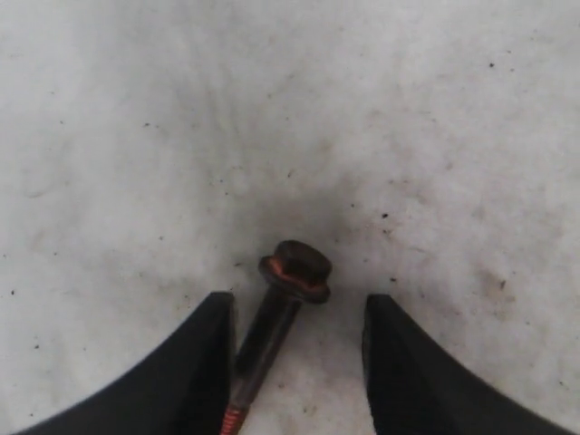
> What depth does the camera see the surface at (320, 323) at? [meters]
I'd estimate 0.12 meters.
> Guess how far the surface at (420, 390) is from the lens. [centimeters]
7 centimeters or so.
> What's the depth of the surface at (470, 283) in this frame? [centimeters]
Estimated at 12 centimeters.
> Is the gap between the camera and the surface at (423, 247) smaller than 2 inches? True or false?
False.
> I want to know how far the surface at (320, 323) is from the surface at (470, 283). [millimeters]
Straight line: 42 millimeters.
